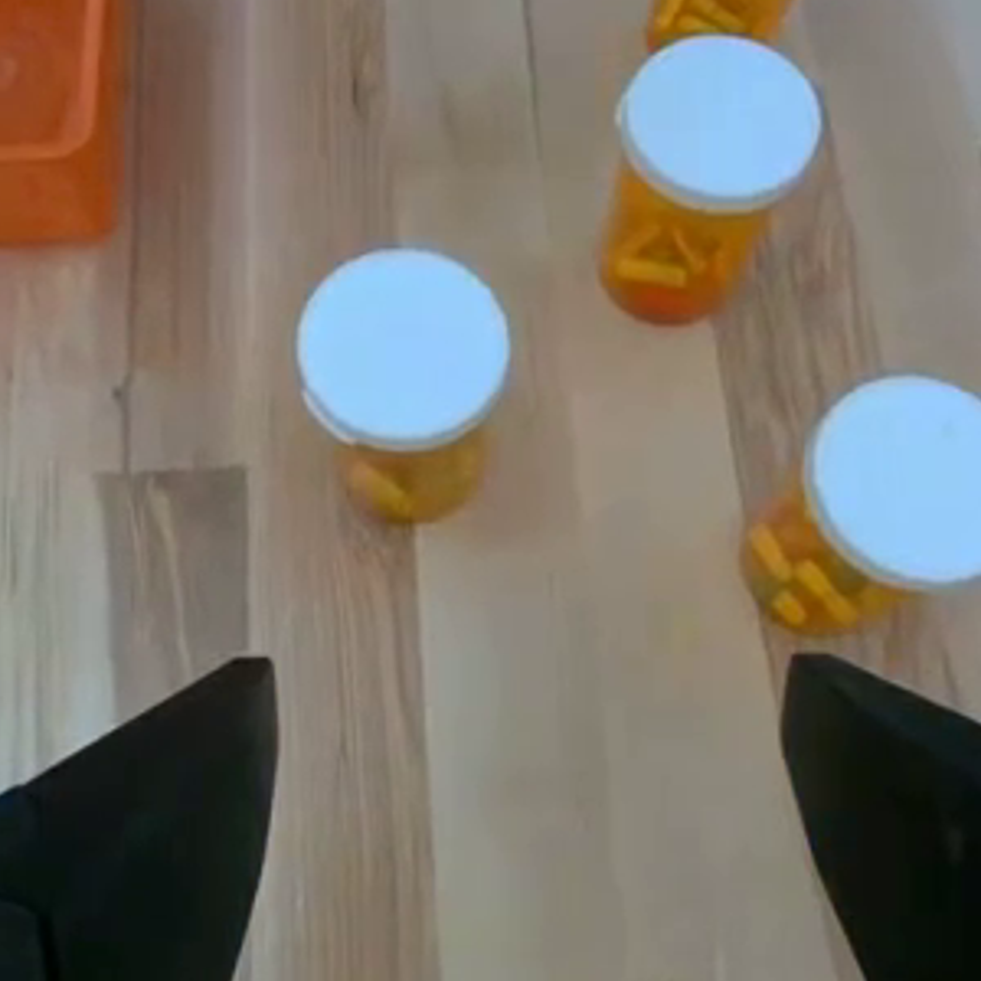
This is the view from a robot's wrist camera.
Does the width of the round white cap near (717, 106) fall short of 2 centimeters?
Nope.
Would moving the round white cap near (717, 106) left or right bring it to the horizontal centre of the image?
Left.
